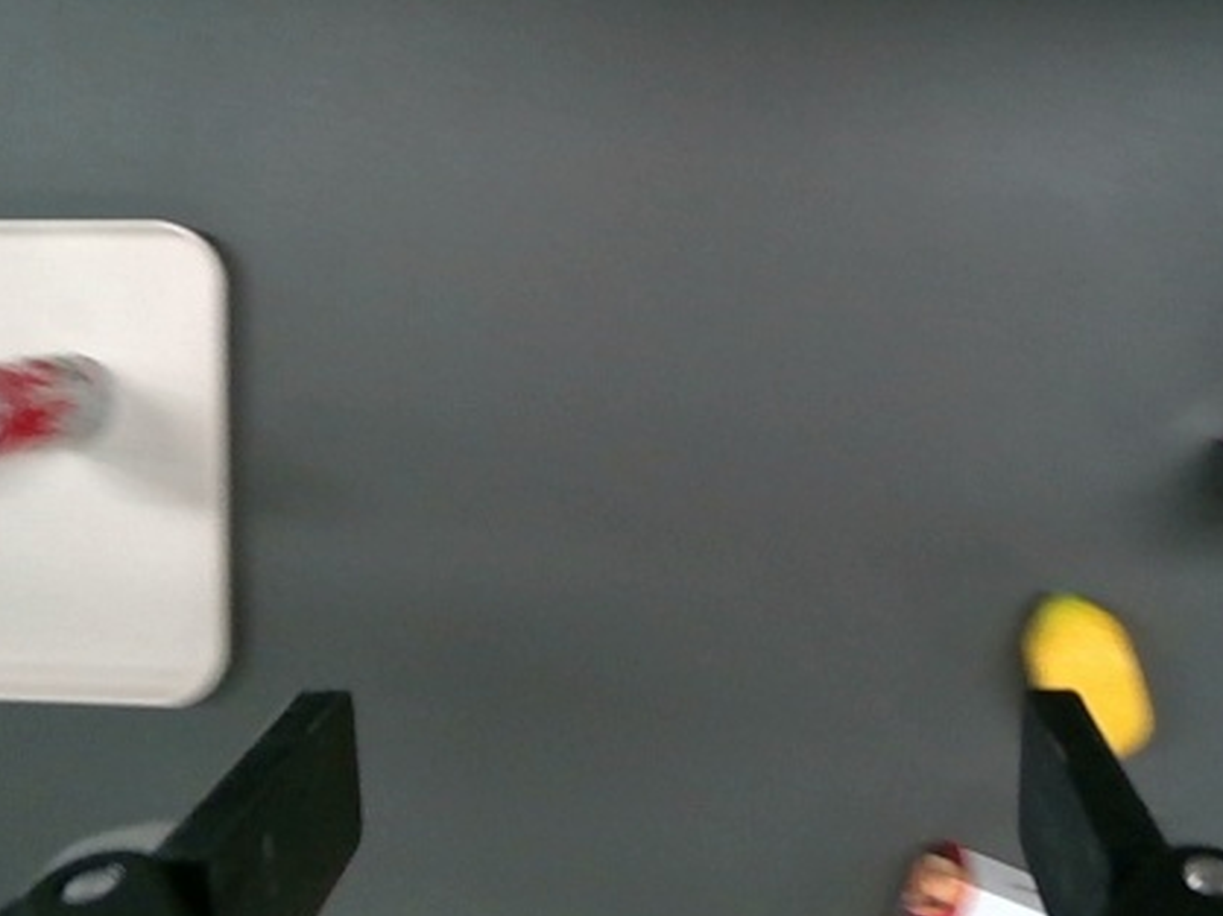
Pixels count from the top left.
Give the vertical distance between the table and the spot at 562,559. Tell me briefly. Its height is 0.000 metres.
